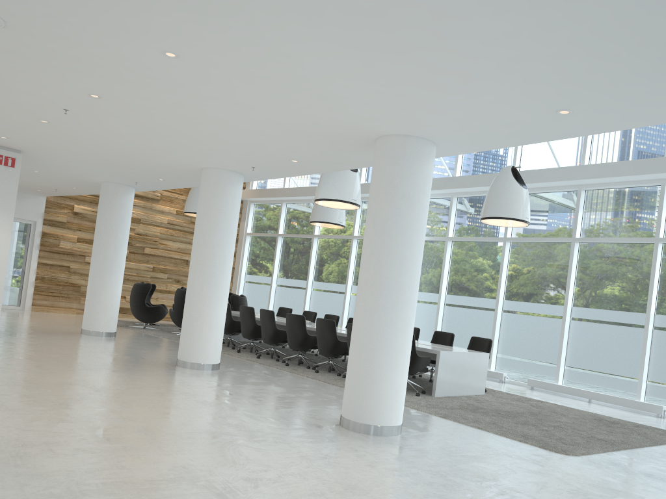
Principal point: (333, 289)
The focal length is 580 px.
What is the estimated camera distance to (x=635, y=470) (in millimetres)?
5791

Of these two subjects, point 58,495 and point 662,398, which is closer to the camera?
point 58,495

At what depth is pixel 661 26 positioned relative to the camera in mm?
3280

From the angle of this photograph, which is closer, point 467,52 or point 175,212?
point 467,52

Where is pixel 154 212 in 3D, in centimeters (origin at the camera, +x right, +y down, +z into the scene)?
(-543, -235, 1754)

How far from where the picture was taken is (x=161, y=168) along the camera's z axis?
31.0 feet

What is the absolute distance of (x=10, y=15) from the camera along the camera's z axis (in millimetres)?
4256

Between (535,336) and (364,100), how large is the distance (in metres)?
8.73

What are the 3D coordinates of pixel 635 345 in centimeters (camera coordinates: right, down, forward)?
(566, 106, 1079)

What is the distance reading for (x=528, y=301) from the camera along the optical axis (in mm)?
12539

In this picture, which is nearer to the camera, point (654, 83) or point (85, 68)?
point (654, 83)

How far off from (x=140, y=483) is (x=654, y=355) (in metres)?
9.86

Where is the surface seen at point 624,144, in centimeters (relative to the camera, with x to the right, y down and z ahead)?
(574, -286, 1137)

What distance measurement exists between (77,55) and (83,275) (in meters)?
12.5

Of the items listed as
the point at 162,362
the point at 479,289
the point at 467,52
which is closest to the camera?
the point at 467,52

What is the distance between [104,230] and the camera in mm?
11518

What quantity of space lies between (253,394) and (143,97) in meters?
3.73

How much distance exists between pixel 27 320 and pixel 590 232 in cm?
1223

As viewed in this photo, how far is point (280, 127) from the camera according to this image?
6.22 m

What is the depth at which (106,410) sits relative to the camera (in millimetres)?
5483

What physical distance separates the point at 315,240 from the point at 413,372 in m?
9.15

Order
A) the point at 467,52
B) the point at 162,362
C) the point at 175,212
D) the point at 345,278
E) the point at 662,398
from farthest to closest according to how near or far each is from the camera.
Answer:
the point at 175,212 > the point at 345,278 > the point at 662,398 > the point at 162,362 > the point at 467,52

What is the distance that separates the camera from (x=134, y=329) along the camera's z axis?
1378 cm
